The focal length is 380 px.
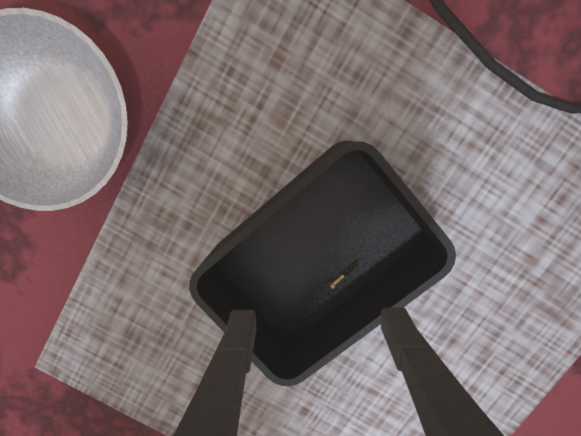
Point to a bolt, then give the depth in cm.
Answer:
(343, 275), 25.1 cm

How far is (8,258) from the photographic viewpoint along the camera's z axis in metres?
0.27

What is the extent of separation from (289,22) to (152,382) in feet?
0.87

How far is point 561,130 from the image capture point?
0.761 ft

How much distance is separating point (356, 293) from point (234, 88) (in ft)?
0.51

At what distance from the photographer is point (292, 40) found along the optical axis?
228mm

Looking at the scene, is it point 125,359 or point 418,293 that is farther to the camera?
point 125,359

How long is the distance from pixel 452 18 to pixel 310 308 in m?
0.20

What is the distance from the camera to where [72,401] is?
0.946ft

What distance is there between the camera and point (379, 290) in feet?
0.77

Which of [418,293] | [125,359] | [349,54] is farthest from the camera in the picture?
[125,359]

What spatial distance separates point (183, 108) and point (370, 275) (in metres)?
0.16

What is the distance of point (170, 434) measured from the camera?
11.41 inches

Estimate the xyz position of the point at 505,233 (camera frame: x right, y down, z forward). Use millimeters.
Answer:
(140, 10, 247)

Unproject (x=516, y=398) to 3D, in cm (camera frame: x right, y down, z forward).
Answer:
(16.3, 12.9, 27.1)

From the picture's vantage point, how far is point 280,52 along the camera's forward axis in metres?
0.23

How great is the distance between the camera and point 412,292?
206 mm

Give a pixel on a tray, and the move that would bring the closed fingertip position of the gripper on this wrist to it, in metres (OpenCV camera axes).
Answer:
[319,254], offset (0.008, -0.017, 0.096)

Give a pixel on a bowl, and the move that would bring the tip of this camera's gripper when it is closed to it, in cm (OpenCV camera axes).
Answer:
(55, 113), offset (-16.0, -10.8, 8.3)

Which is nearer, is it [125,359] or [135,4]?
[135,4]
